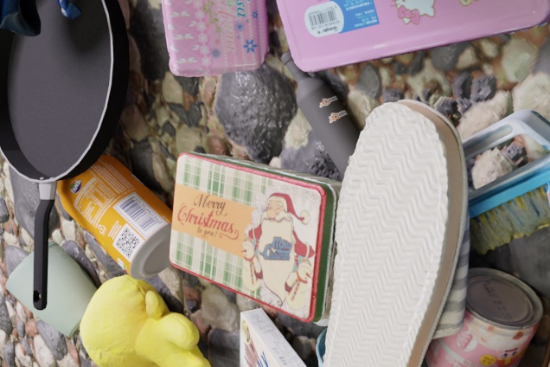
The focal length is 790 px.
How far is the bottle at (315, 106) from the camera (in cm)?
64.1
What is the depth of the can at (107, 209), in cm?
84.6
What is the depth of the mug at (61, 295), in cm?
101.5
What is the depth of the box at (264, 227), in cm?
69.4
